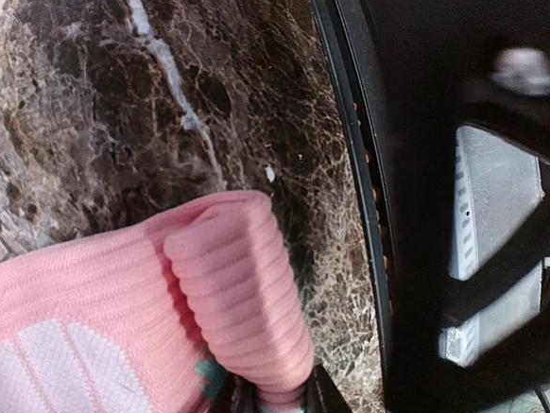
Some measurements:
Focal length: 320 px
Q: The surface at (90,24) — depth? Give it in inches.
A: 2.9 in.
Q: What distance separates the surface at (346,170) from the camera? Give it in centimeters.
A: 13.1 cm.
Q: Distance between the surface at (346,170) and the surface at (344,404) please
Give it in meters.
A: 0.090 m.
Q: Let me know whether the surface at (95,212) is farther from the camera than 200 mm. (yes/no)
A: No.
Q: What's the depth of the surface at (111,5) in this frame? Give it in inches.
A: 3.0 in.
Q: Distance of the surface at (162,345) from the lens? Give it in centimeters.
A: 7.2 cm.
